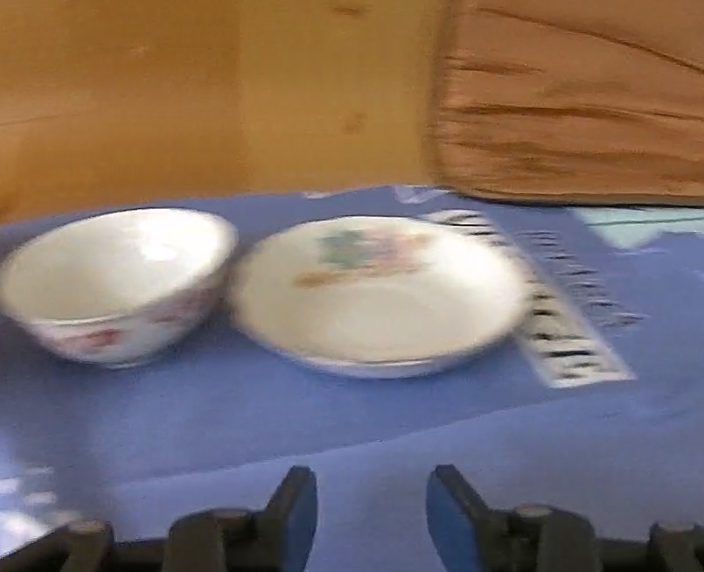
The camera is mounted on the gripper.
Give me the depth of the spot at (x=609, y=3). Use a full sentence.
The camera is separated from the spot at (x=609, y=3) by 0.418 m.
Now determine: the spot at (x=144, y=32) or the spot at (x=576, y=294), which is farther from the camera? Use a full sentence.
When the spot at (x=144, y=32) and the spot at (x=576, y=294) are compared by camera distance, the farther is the spot at (x=144, y=32).
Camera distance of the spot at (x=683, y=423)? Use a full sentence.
The range from the camera to the spot at (x=683, y=423) is 0.210 m.
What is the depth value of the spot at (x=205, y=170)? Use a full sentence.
From where the picture was taken, the spot at (x=205, y=170) is about 0.417 m away.
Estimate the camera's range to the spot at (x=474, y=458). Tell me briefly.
The depth of the spot at (x=474, y=458) is 0.197 m.
